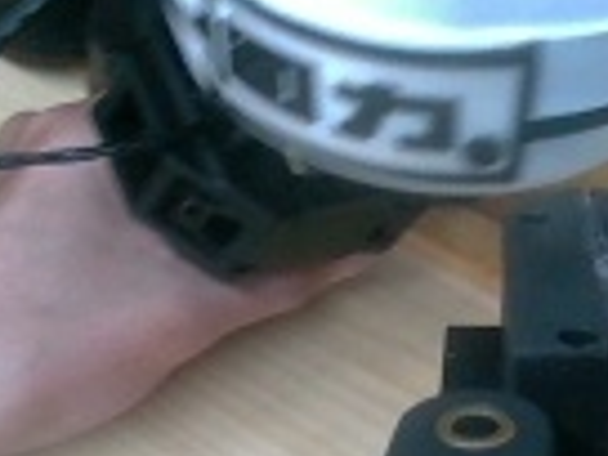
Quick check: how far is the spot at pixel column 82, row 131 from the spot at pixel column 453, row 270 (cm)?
I'd say 13 cm.

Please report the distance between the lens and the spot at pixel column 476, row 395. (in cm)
8 cm from the camera.

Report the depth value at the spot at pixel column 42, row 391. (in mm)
Close to 260 mm.

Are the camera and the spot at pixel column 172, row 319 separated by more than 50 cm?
no

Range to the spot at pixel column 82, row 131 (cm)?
26 cm or so.

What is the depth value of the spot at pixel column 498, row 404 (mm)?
That's 75 mm.

